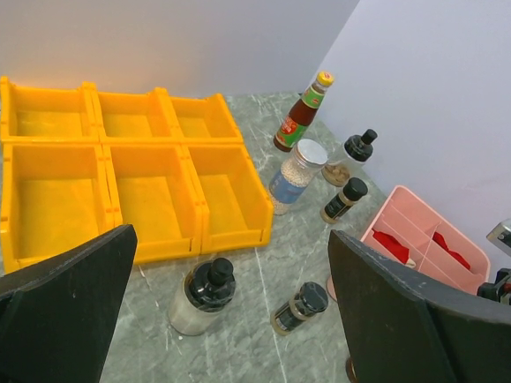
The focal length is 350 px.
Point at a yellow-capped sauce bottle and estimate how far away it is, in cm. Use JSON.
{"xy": [302, 113], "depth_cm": 70.7}
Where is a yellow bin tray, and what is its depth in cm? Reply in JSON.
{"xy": [56, 207], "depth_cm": 49.9}
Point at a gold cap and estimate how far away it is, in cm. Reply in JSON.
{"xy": [326, 78], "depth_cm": 65.8}
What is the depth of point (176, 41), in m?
0.646
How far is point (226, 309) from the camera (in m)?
0.504
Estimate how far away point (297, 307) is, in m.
0.455
